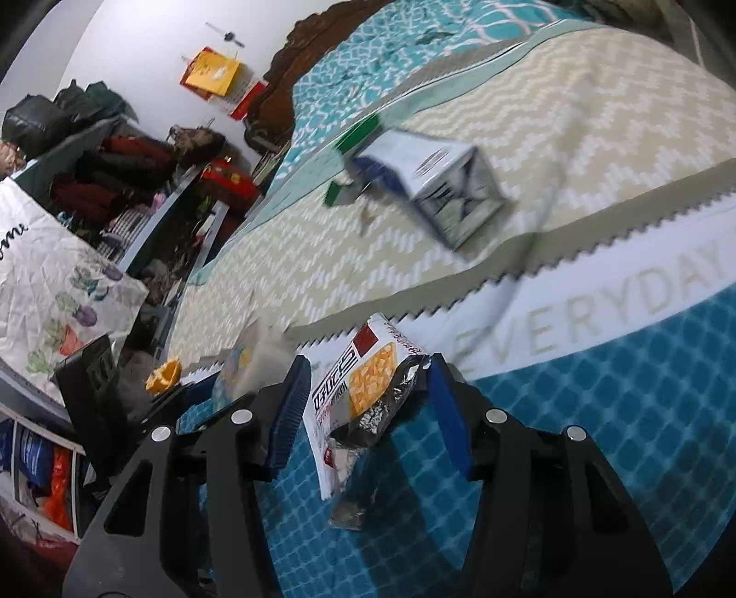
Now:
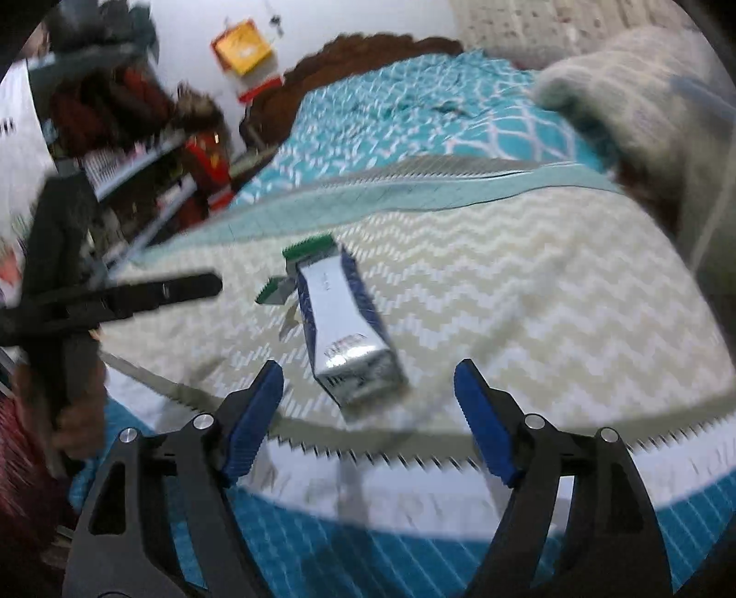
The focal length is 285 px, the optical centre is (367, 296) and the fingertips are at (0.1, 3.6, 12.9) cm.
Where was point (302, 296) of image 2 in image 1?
[371, 170]
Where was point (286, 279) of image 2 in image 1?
[347, 186]
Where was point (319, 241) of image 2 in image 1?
[366, 124]
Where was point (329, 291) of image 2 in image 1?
[394, 147]
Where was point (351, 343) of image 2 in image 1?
[436, 157]
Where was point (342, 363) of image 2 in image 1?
[436, 174]
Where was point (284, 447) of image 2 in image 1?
[406, 323]
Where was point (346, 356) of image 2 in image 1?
[437, 167]
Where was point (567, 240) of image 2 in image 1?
[586, 63]
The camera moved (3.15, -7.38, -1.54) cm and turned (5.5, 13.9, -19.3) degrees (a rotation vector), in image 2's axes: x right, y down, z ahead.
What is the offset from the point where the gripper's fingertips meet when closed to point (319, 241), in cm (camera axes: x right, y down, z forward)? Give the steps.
Match in image 1: (366, 124)
Lens distortion: too large to triangulate
Depth by eye ≈ 22.0 cm
Right of the camera = (x − centre x) × depth / focal length = (319 − 367) × 22.0 / 285 = -3.7 cm
Down from the camera = (y − centre y) × depth / focal length = (241 − 296) × 22.0 / 285 = -4.2 cm
Offset = (right, down, depth) − fingertips = (-3.7, -4.2, 22.0) − (0.1, 3.6, 12.9) = (-3.8, -7.8, 9.1) cm
If I closed now, would that point be between the fingertips? no
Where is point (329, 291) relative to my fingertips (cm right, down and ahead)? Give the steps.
Match in image 1: (394, 147)
Lens distortion: too large to triangulate
Depth by eye ≈ 19.5 cm
Right of the camera = (x − centre x) × depth / focal length = (329 − 367) × 19.5 / 285 = -2.6 cm
Down from the camera = (y − centre y) × depth / focal length = (291 − 296) × 19.5 / 285 = -0.3 cm
Offset = (right, down, depth) − fingertips = (-2.6, -0.3, 19.5) − (0.1, 3.6, 12.9) = (-2.7, -3.9, 6.6) cm
If I closed now, would that point be between the fingertips? no
